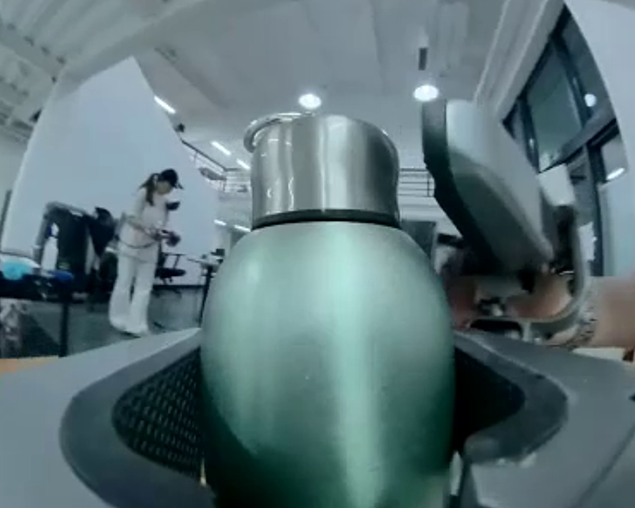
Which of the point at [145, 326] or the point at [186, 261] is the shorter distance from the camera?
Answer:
Going with the point at [145, 326].
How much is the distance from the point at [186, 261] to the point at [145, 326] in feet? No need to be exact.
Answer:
Around 6 feet, point to point.
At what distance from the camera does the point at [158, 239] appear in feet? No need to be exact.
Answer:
Roughly 6 feet from the viewpoint.
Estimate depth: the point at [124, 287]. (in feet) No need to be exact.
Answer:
Roughly 6 feet from the viewpoint.
